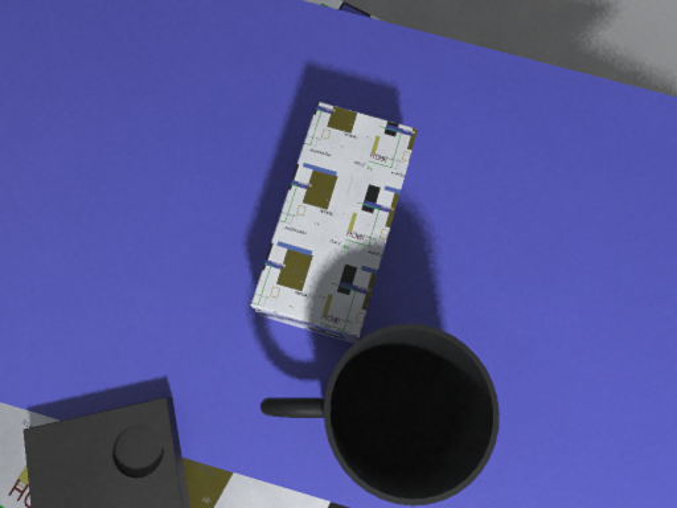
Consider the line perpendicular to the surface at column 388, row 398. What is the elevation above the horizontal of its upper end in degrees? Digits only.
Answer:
90
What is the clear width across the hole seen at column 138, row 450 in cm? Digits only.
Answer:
3.3
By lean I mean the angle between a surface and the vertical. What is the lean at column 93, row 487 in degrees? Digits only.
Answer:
90
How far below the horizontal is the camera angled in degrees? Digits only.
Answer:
77
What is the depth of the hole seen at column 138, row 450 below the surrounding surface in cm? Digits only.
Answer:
0.6
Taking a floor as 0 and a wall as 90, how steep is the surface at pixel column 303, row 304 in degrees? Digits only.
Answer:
0
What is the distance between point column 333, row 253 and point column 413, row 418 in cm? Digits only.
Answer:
12.4
